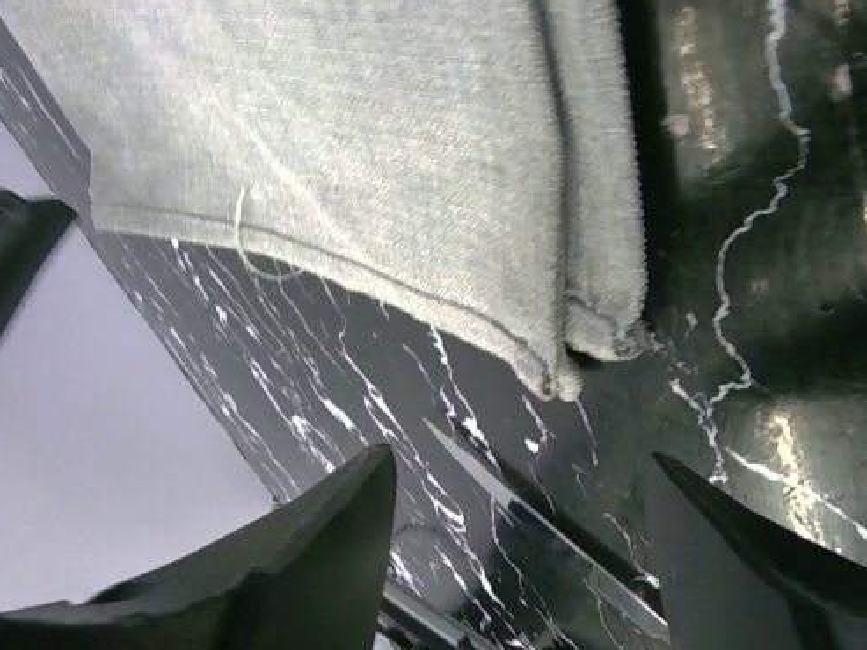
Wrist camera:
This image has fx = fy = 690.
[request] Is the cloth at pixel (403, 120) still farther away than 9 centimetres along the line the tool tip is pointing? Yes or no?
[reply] no
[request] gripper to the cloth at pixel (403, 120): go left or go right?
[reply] left
